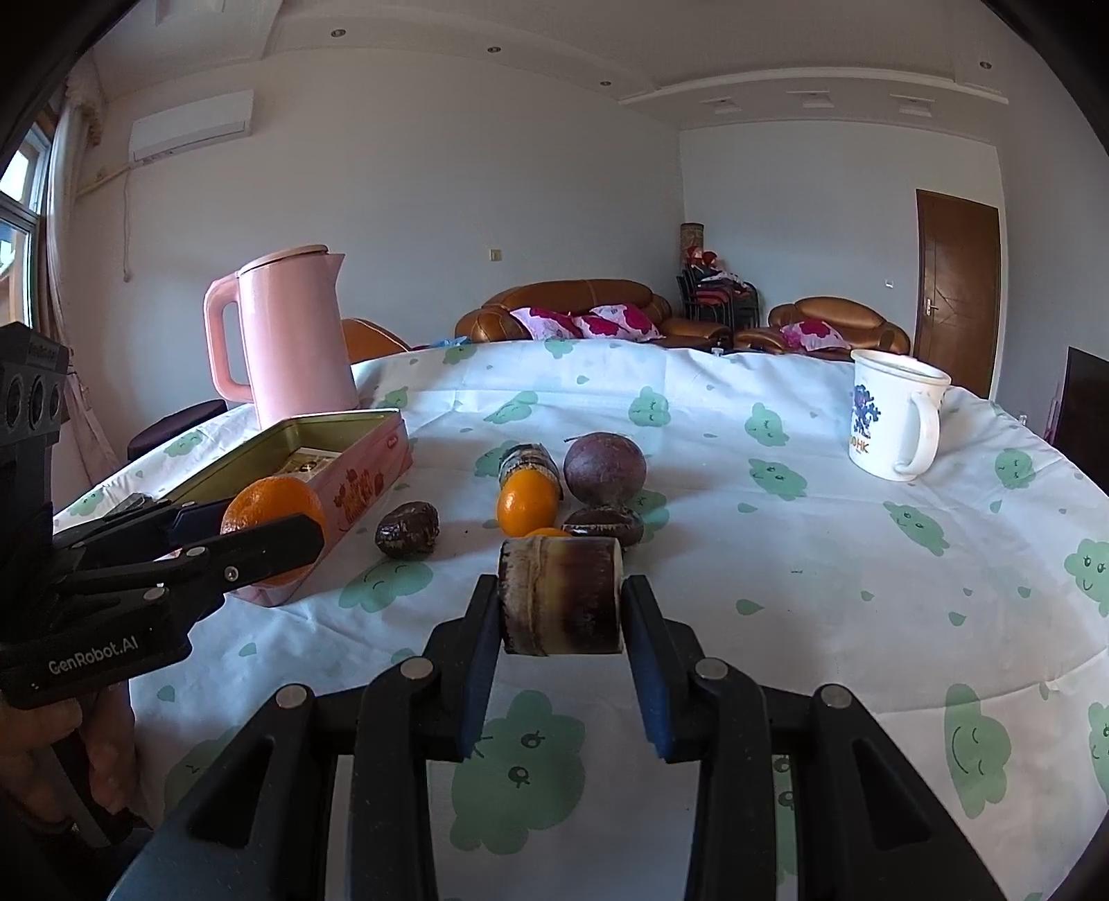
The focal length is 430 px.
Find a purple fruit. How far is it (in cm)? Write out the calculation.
Location: (602, 467)
Edge pixels: (563, 467), (646, 470)
Size in pixels = sqrt((646 - 563)^2 + (470 - 467)^2) = 83 px
Real size: about 5.0 cm
Depth = focal length * real size / size in pixels = 430 * 5.0 / 83 = 25.9 cm
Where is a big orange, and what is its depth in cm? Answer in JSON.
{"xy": [271, 498], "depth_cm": 13.1}
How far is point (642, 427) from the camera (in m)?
0.400
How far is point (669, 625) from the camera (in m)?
0.095
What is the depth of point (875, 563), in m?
0.194
